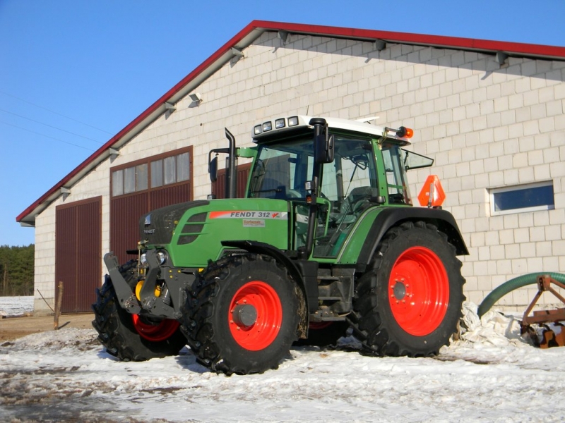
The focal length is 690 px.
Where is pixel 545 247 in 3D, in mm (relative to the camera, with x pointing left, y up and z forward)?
(-4268, -590, 11219)

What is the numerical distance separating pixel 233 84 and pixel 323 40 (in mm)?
3068

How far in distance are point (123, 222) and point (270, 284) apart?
48.4ft

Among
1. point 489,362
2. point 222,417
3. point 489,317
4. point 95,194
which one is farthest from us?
point 95,194

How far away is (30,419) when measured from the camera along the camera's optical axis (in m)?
4.39

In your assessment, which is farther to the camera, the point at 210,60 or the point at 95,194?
the point at 95,194

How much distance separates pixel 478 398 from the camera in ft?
16.1

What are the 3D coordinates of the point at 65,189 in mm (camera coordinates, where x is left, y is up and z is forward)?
(7065, 701, 22500)

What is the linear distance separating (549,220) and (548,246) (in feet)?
1.39

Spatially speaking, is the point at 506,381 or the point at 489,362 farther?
the point at 489,362

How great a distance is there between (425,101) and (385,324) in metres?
7.05

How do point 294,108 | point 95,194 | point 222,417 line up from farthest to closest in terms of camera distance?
point 95,194 → point 294,108 → point 222,417

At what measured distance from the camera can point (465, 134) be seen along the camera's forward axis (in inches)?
487

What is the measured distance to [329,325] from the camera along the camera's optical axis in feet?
27.2

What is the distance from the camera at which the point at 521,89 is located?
1159cm

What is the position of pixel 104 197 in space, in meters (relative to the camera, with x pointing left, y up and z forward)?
(5.41, 0.42, 21.08)

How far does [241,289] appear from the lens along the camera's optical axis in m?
6.09

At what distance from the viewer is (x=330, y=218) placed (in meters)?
7.26

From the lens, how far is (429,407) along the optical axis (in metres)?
4.65

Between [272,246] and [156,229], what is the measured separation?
1.24 meters

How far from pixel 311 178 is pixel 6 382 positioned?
3517 millimetres

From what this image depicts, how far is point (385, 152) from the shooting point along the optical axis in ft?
26.5

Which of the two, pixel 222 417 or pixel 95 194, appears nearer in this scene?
pixel 222 417
